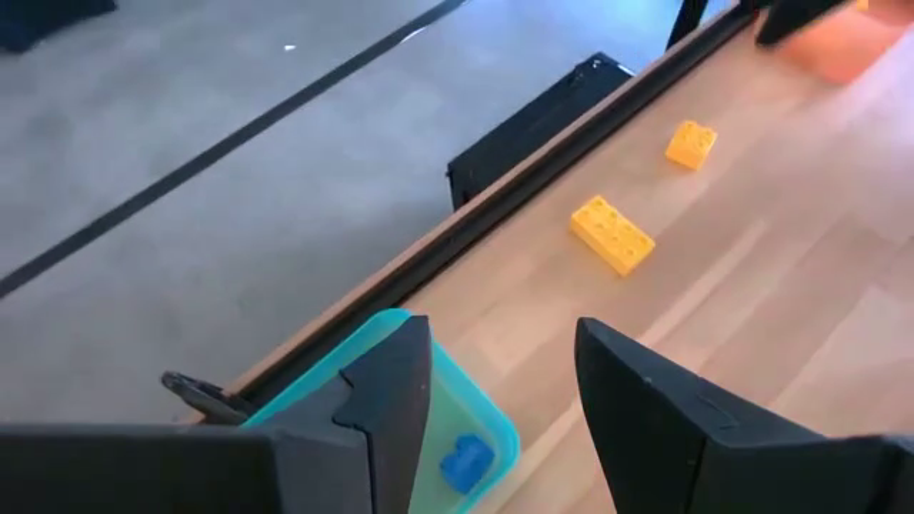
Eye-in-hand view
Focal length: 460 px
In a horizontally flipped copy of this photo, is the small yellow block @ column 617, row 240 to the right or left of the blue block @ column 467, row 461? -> left
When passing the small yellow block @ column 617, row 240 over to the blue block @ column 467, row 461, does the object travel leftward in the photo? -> yes
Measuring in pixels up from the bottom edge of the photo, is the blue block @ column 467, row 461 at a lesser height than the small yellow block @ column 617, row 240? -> yes
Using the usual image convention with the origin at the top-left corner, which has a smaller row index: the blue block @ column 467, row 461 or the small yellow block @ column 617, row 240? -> the small yellow block
